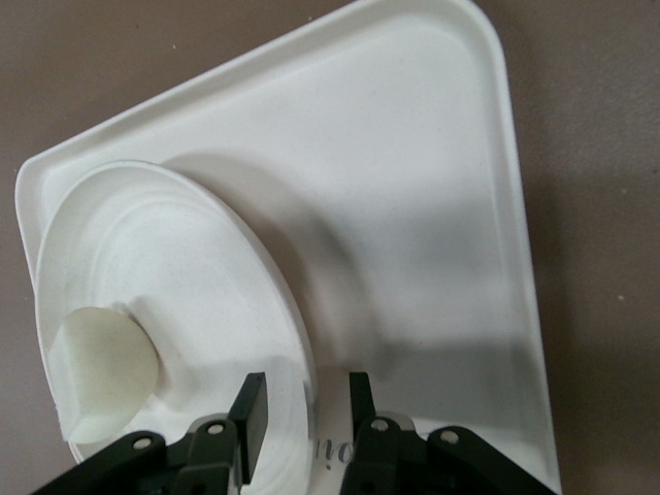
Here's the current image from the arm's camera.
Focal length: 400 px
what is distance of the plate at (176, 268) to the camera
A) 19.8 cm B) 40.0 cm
A

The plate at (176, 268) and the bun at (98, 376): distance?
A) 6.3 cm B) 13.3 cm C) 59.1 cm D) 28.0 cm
A

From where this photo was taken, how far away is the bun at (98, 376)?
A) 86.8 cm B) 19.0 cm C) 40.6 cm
B

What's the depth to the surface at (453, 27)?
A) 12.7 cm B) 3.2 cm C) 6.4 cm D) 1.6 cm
A

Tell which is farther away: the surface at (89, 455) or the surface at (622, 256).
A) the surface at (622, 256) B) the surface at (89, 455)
B

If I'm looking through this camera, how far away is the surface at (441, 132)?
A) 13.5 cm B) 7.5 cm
A

